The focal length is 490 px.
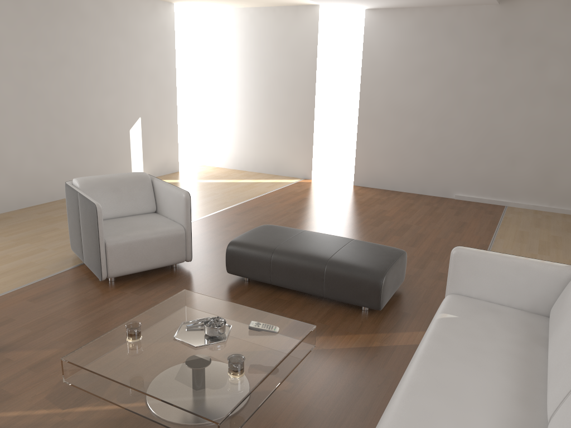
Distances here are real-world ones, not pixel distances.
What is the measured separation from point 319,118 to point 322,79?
585mm

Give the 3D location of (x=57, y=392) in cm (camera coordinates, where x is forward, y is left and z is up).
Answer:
(254, 117, -91)

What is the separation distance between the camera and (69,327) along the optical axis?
10.4 feet

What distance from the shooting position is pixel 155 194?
4.46 m

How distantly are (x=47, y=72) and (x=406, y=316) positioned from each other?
4.96 m

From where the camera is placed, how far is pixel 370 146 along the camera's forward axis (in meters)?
7.30

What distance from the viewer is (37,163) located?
231 inches

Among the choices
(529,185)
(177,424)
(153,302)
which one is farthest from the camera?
(529,185)

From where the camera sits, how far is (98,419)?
7.69 ft

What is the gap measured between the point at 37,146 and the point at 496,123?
5.72 meters

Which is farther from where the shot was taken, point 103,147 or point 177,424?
point 103,147

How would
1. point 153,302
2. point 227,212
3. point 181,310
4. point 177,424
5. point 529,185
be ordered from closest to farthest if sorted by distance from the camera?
point 177,424, point 181,310, point 153,302, point 227,212, point 529,185

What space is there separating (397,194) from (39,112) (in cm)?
473

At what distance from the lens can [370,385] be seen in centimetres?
267

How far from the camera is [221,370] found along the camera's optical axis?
2247mm

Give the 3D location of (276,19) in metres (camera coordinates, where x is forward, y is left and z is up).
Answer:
(7.54, 0.14, 2.97)

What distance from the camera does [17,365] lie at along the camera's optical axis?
2.75 m

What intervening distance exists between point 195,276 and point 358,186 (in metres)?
4.01

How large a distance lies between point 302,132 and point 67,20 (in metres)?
3.57

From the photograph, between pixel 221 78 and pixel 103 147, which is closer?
pixel 103 147

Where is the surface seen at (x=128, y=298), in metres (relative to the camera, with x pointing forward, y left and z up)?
(3.59, 1.14, -0.62)

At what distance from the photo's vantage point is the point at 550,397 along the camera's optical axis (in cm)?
191

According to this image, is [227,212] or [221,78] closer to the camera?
[227,212]
